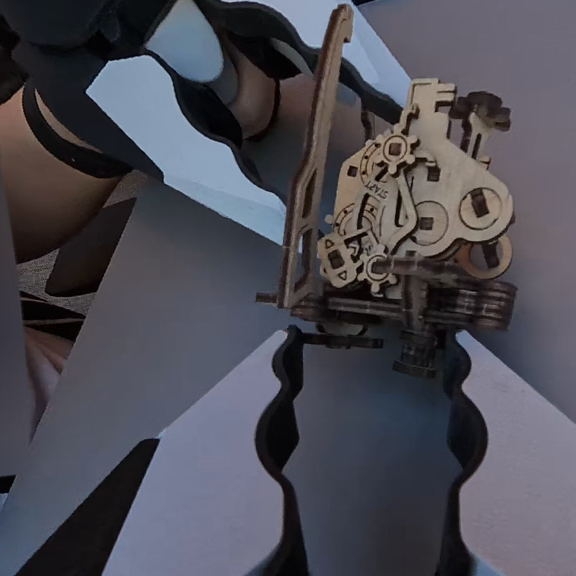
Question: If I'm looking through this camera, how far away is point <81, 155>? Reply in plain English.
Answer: Maybe 312 millimeters.

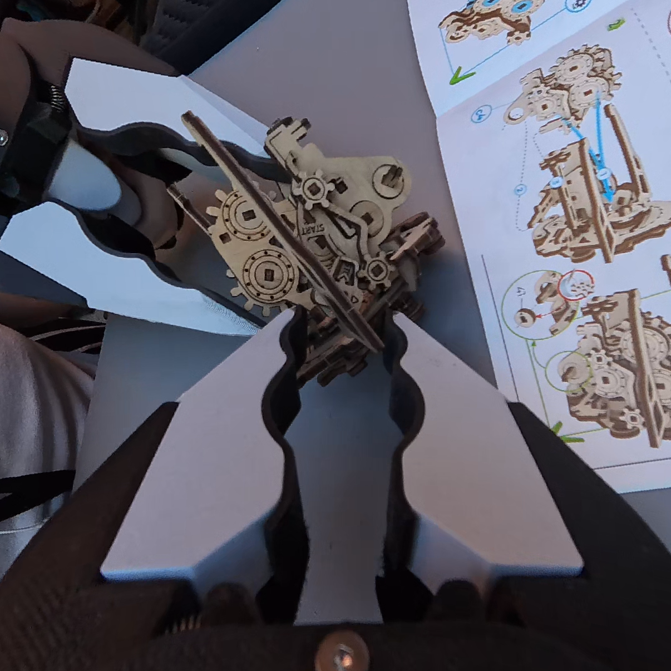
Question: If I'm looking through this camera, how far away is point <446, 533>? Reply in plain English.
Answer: Maybe 66 millimeters.

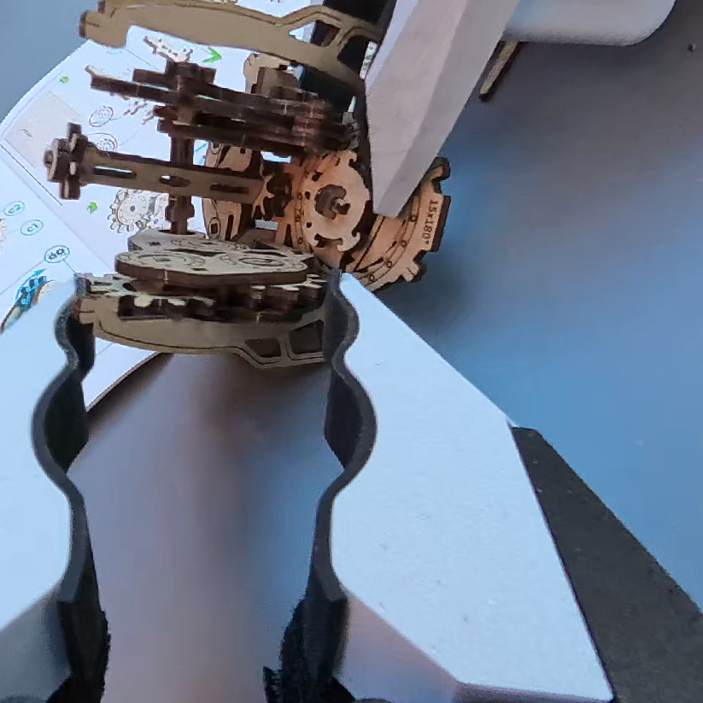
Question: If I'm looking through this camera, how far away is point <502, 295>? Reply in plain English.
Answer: Maybe 176 millimeters.

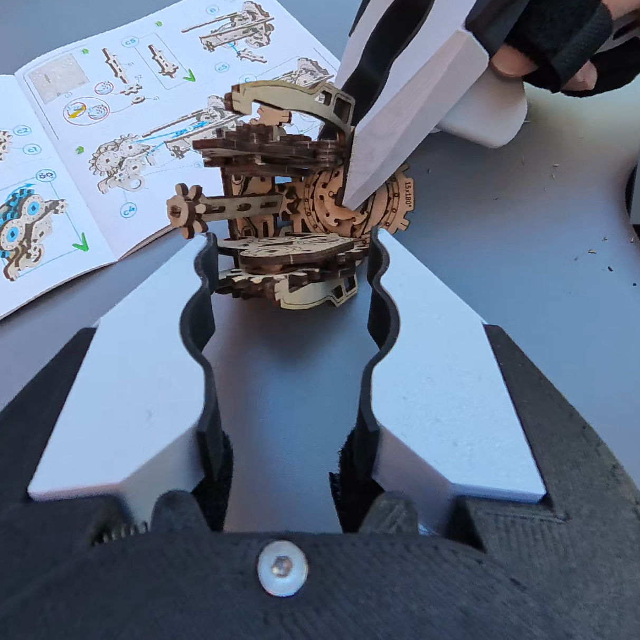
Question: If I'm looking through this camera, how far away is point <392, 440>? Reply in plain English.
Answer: Maybe 72 millimeters.

